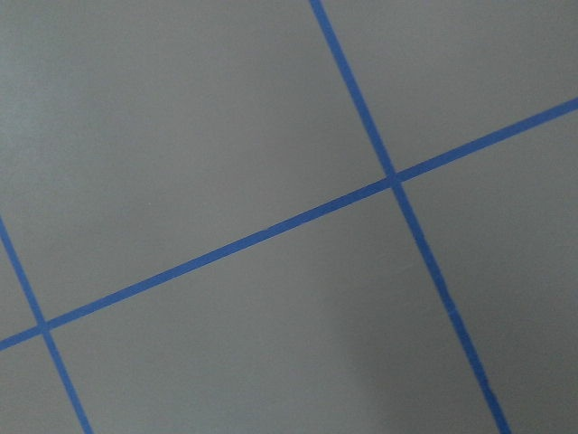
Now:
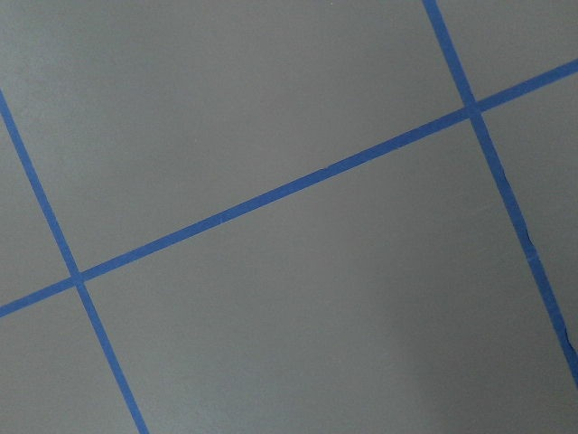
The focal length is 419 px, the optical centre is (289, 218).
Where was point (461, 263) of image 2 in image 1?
[387, 316]
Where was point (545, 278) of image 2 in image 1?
[463, 330]
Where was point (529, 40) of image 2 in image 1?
[443, 118]
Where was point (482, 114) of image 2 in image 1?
[402, 184]
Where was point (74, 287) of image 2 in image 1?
[40, 335]
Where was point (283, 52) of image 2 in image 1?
[227, 126]
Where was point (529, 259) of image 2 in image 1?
[448, 313]
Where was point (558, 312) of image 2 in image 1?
[476, 361]
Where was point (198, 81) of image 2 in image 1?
[152, 151]
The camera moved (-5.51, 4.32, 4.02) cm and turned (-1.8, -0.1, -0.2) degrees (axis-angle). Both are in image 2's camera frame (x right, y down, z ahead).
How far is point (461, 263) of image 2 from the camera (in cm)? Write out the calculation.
Match in image 1: (387, 316)
Lens distortion: small
With the camera's turn undone = (387, 316) rotated by (1.8, 0.1, 0.2) degrees = (387, 303)
Shift in x = 387 - 461 = -74 px
Pixels from centre = 387 - 289 = 98 px
Depth = (focal length * move right - pixels from centre * move ahead) / shift = (419 * (-5.51) - 98 * 4.02) / (-74) = (-2308.69 - 393.96) / (-74) = -2702.65 / (-74) = 36.5 cm
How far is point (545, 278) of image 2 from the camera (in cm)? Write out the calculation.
Match in image 1: (463, 330)
Lens distortion: small
With the camera's turn undone = (463, 330) rotated by (1.8, 0.1, 0.2) degrees = (462, 317)
Shift in x = 462 - 545 = -83 px
Pixels from centre = 462 - 289 = 173 px
Depth = (focal length * move right - pixels from centre * move ahead) / shift = (419 * (-5.51) - 173 * 4.02) / (-83) = (-2308.69 - 695.46) / (-83) = -3004.15 / (-83) = 36.2 cm
